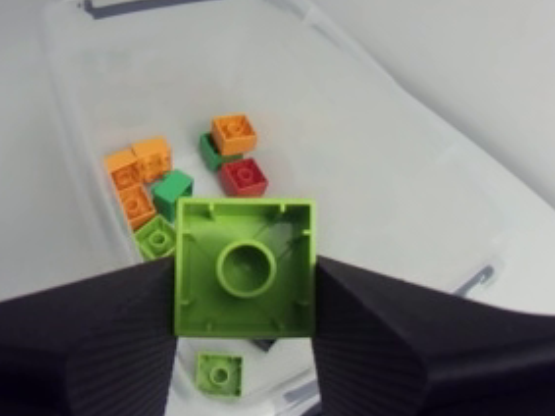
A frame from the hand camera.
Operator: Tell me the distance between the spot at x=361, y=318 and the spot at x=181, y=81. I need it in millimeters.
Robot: 326 millimeters
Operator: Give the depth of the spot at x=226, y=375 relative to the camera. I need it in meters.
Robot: 0.291 meters
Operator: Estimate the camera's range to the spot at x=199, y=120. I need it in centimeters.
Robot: 39.6 centimeters
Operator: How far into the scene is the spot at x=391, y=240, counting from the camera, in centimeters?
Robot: 27.3 centimeters
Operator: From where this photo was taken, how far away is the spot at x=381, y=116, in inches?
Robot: 10.3 inches
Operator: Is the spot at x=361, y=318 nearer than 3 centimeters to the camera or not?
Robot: no
